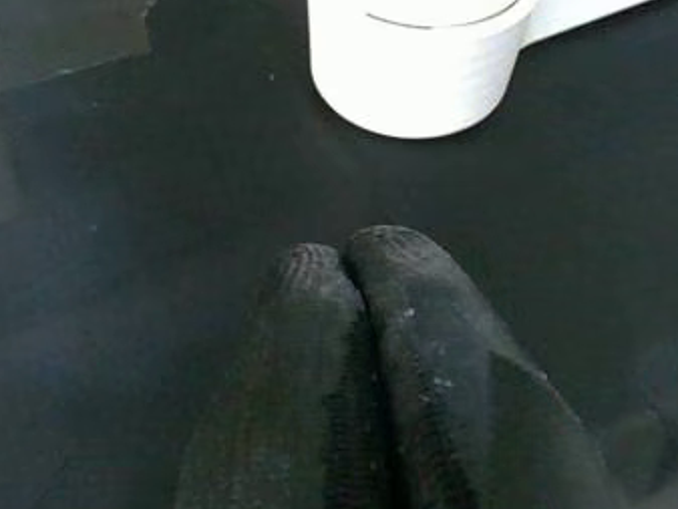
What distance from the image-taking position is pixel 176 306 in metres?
0.194

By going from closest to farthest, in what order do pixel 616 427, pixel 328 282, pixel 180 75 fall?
pixel 328 282
pixel 616 427
pixel 180 75

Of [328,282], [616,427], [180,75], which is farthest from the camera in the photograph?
[180,75]

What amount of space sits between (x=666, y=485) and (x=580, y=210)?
6.7 centimetres

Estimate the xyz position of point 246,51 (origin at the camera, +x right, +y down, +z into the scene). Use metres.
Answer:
(-0.028, -0.061, 0.244)

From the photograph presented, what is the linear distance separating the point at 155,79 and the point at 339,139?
0.196ft

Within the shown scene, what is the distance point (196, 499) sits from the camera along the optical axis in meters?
0.064

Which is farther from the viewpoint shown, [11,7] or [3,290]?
[11,7]

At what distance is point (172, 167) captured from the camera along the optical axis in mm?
218

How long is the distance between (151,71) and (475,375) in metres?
0.195

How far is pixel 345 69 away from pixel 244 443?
161mm

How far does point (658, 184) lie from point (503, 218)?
0.044 meters

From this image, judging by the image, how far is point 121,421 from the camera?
0.178m

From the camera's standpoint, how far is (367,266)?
3.28 inches

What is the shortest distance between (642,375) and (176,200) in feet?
0.390

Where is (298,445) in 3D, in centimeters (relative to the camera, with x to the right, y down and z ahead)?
(-0.3, 1.4, 6.4)

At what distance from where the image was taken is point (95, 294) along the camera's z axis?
0.642ft

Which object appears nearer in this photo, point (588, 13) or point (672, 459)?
point (672, 459)

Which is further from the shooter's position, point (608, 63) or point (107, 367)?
point (608, 63)

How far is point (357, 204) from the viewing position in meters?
0.210

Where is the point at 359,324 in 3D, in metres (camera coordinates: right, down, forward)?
(0.002, 0.006, 0.075)

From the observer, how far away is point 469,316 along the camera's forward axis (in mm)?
74

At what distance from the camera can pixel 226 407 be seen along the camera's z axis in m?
0.070
